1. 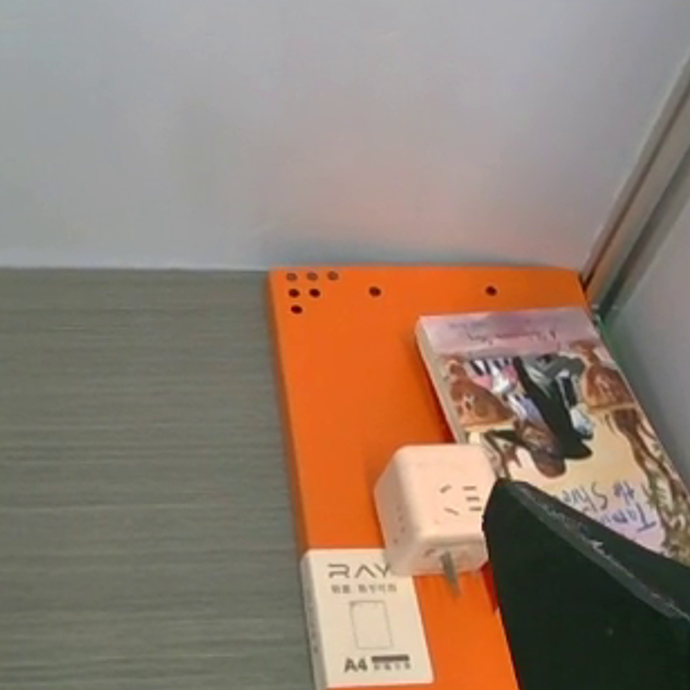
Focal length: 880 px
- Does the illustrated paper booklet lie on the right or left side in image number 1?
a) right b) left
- a) right
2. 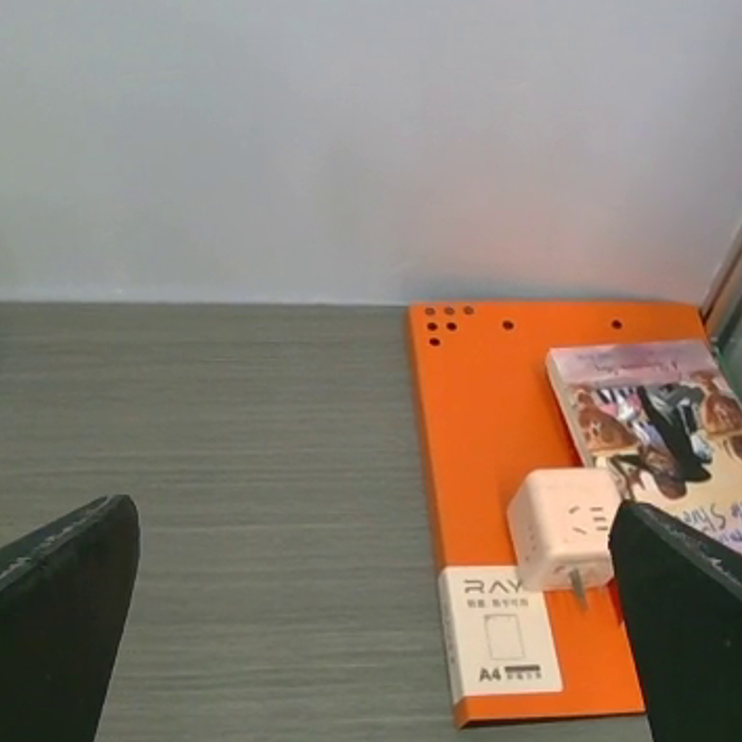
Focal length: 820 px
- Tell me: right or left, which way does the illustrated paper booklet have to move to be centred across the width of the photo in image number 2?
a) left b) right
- a) left
